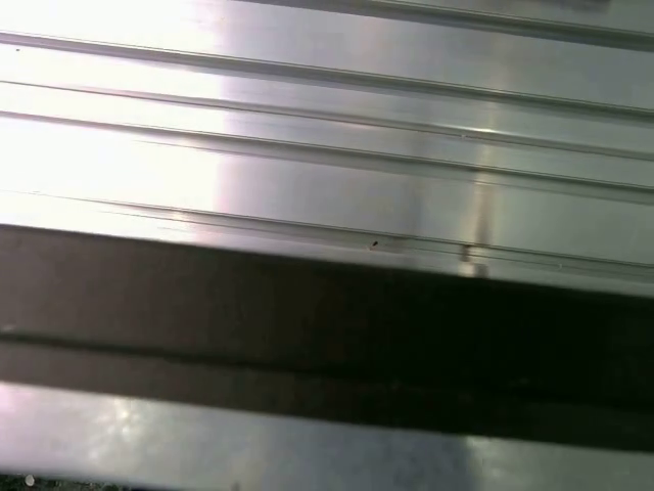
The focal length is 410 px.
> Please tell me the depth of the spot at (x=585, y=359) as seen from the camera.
21.2 cm
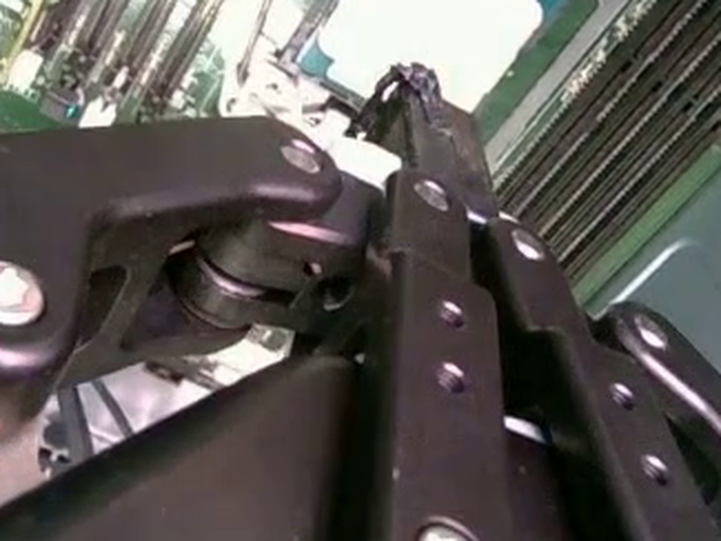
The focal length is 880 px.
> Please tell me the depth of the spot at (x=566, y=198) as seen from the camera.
24.1 cm
